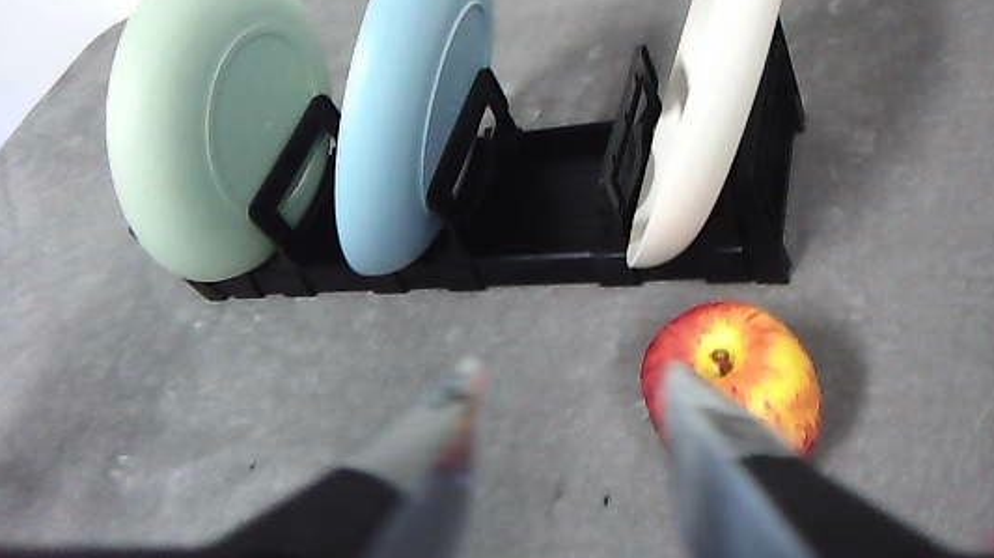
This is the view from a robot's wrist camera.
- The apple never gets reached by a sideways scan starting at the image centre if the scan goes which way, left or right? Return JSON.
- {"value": "left"}
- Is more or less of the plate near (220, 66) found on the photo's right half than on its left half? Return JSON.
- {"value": "less"}
